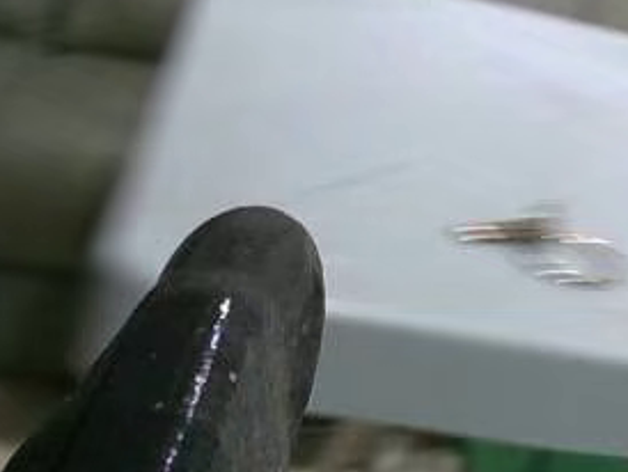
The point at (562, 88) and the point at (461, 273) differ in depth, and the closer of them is the point at (461, 273).
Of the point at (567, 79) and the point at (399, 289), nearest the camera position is the point at (399, 289).
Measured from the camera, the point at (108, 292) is three hundred twenty-four millimetres away.
